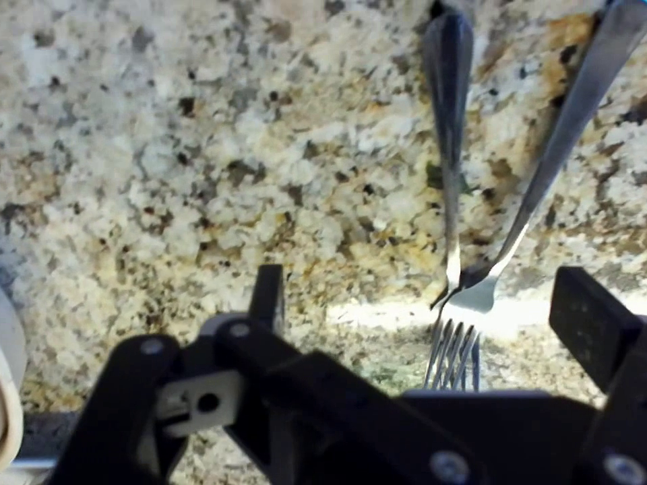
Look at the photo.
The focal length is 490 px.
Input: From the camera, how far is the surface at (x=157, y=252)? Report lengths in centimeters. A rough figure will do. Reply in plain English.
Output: The depth of the surface at (x=157, y=252) is 30 centimeters.
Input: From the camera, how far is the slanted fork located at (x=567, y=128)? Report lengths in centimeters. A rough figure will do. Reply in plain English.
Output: The depth of the slanted fork located at (x=567, y=128) is 22 centimeters.
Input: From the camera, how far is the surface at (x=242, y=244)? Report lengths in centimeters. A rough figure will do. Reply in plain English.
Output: The depth of the surface at (x=242, y=244) is 28 centimeters.
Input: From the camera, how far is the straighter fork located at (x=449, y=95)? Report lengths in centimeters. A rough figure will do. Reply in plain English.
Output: The depth of the straighter fork located at (x=449, y=95) is 22 centimeters.
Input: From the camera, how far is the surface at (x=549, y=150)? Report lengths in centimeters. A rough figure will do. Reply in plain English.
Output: The depth of the surface at (x=549, y=150) is 23 centimeters.
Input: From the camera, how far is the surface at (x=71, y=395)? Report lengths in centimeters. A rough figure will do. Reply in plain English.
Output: The depth of the surface at (x=71, y=395) is 37 centimeters.
